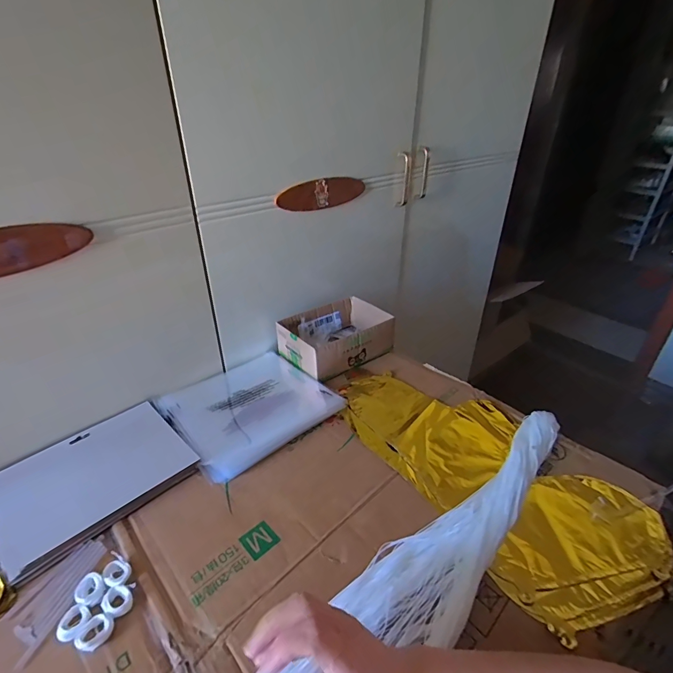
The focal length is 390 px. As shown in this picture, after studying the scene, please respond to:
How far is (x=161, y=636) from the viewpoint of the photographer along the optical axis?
347 mm

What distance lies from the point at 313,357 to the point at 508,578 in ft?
1.268

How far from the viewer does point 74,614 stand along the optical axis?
1.168ft

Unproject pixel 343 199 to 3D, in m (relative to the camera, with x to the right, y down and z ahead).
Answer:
(0.013, -0.253, 0.718)

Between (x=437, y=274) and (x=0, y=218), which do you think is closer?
(x=0, y=218)

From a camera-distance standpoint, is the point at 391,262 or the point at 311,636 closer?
the point at 311,636

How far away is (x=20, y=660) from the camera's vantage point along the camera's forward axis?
1.088 ft

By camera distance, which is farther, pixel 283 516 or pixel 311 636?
pixel 283 516

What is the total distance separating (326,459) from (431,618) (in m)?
0.211

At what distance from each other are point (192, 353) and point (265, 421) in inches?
8.64

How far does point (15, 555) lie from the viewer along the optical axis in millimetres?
404

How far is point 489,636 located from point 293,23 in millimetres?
978

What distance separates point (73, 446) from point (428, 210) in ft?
3.807

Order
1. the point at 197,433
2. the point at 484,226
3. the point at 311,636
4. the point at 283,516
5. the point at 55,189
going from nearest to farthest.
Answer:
the point at 311,636, the point at 283,516, the point at 197,433, the point at 55,189, the point at 484,226

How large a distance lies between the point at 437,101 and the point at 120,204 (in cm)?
100.6

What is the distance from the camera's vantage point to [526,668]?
30.5cm

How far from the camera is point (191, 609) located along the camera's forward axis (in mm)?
366

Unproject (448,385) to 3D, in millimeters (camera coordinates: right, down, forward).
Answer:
(192, 84, 664)

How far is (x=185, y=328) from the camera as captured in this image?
2.246ft

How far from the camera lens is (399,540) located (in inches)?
16.26

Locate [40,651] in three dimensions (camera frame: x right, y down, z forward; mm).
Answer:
(-258, 274, 338)

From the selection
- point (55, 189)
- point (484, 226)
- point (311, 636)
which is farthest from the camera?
point (484, 226)

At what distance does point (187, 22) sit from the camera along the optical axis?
2.516 ft
